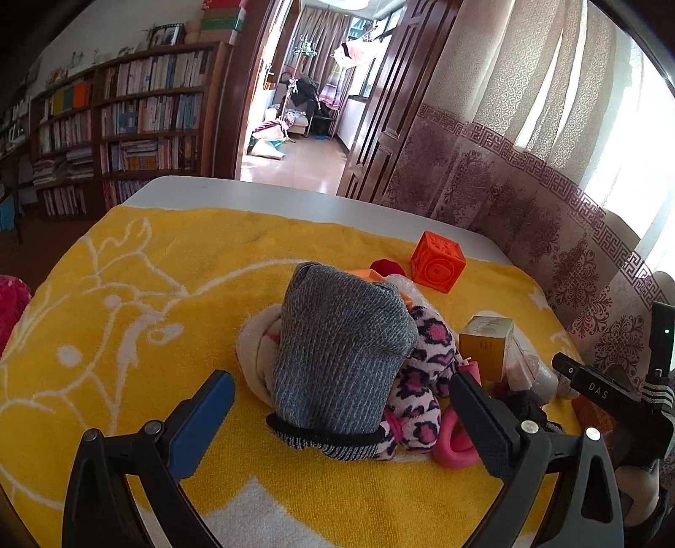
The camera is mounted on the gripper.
- depth difference (pixel column 552, row 287 farther than pixel column 278, row 494): 32.5 cm
- depth of pixel column 380, row 89: 108.1 cm
- depth at pixel column 366, row 128: 125.5 cm
- pixel column 125, row 312/pixel column 276, row 384 farther from lens: Pixel column 125, row 312
- sensor-to-pixel column 392, row 496 distance: 12.9 cm
- dist pixel column 276, row 384 to pixel column 392, row 496: 10.9 cm
- distance between pixel column 552, row 287 and pixel column 366, row 128: 128.7 cm
